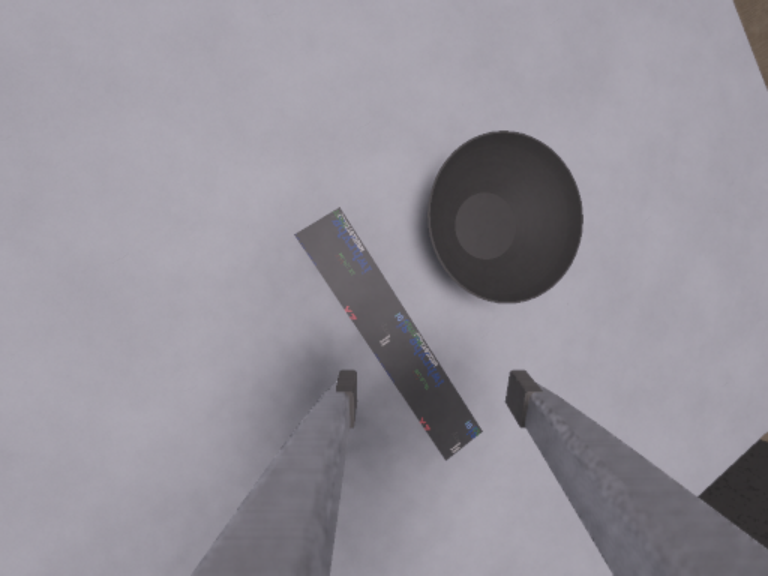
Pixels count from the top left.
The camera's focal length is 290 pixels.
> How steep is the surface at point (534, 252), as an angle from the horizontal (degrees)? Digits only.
40
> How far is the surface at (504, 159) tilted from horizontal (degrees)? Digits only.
43
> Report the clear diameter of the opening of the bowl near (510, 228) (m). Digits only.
0.11
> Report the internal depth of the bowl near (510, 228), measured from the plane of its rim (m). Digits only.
0.03
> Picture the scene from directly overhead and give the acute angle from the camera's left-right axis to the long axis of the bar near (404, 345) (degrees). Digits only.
57
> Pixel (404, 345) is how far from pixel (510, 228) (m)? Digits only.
0.12
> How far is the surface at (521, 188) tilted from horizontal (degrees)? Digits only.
39
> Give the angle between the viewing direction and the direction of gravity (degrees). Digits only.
11
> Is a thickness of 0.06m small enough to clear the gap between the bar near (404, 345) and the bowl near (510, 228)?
No
